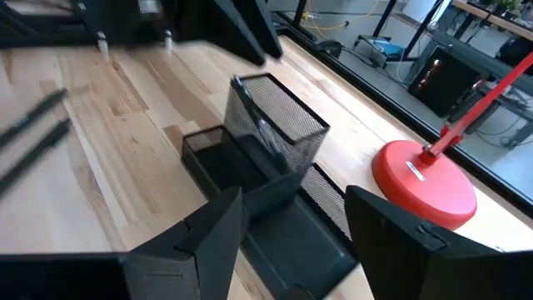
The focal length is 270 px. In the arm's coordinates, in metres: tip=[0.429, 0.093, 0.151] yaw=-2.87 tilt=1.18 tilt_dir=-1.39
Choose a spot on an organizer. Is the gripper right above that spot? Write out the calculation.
Organizer: pixel (266, 132)
Going straight down, the gripper lands: below the image
Gap right in the image: about 0.002 m
Gap up in the image: about 0.134 m
Image right, in the arm's axes = (cos(yaw), sin(yaw)) = (cos(-2.87), sin(-2.87)) = (-0.963, -0.268)
Image up, in the arm's axes = (-sin(yaw), cos(yaw)) = (0.268, -0.963)
Move = gap right * image right + gap up * image up = 0.002 * (-0.963, -0.268) + 0.134 * (0.268, -0.963) = (0.034, -0.130) m
Target = tip + move = (0.429, 0.093) + (0.034, -0.130) = (0.463, -0.037) m
Distance to move = sqrt(0.034^2 + (-0.130)^2) = 0.134 m
Lined up (within 0.02 m)? 0.134 >= 0.02, so no
